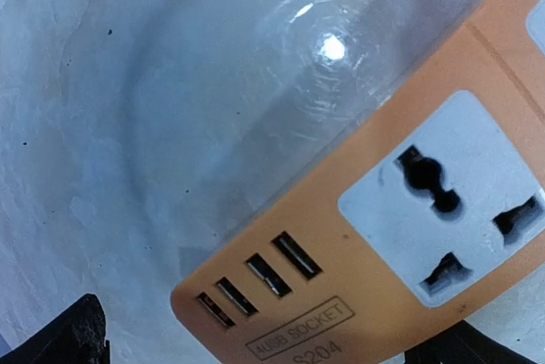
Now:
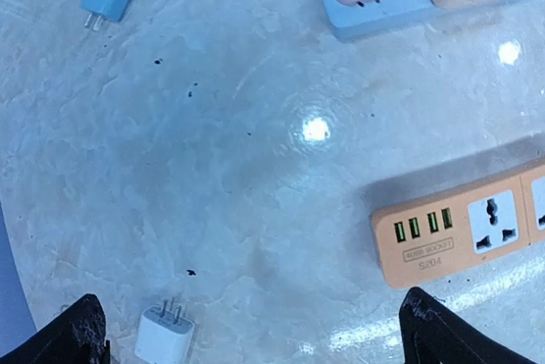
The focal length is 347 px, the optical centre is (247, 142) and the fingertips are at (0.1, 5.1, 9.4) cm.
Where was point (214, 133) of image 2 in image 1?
[8, 157]
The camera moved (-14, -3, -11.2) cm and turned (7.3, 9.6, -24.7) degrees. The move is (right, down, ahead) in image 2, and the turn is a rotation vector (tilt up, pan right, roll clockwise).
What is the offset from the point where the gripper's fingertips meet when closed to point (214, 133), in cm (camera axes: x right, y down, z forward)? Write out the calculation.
Same point in image 1: (8, 157)
Lens distortion: too large to triangulate
Estimated depth: about 26.2 cm
Right of the camera = (x - centre x) * depth / focal length = (214 - 247) * 26.2 / 347 = -2.5 cm
Down from the camera = (y - centre y) * depth / focal length = (133 - 142) * 26.2 / 347 = -0.7 cm
Offset = (right, down, depth) - fingertips = (-2.5, -0.7, 26.2) - (0.1, 5.1, 9.4) = (-2.6, -5.8, 16.8) cm
Between the fingers? no
